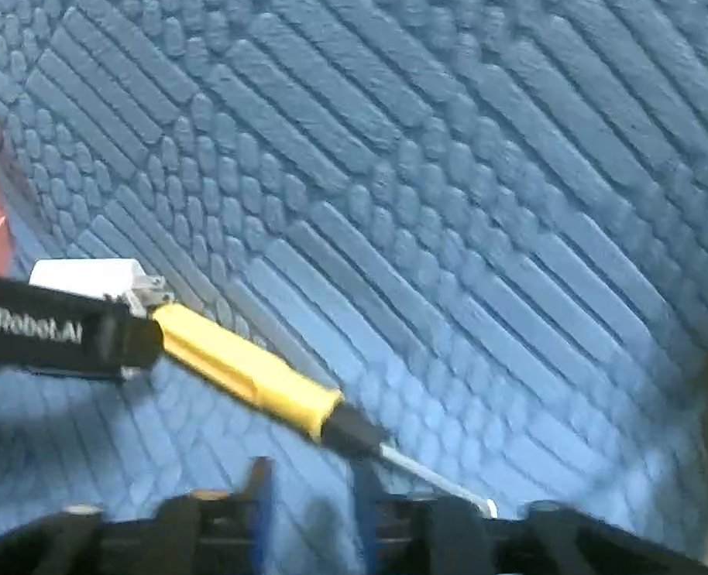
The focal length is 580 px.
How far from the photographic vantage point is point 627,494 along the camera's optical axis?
0.188m

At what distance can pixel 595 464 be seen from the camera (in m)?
0.196

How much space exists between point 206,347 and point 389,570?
0.138m

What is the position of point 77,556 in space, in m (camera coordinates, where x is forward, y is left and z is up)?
(0.068, 0.039, -0.038)

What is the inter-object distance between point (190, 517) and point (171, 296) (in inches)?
6.13

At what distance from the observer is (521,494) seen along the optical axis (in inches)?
7.57

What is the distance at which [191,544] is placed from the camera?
0.075 meters

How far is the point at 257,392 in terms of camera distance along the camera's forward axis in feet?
0.663

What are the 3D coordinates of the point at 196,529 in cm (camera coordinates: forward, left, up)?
(8.1, 2.4, -3.8)

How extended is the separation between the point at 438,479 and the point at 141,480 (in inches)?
4.40

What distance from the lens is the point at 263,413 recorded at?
0.217 meters

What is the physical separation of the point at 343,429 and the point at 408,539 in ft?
0.332

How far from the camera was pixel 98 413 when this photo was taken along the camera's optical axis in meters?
0.219

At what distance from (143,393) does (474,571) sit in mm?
189

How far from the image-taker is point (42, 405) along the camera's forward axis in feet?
0.726

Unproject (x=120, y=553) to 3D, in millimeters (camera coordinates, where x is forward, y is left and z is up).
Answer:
(78, 37, -42)

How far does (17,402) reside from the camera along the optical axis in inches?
8.71
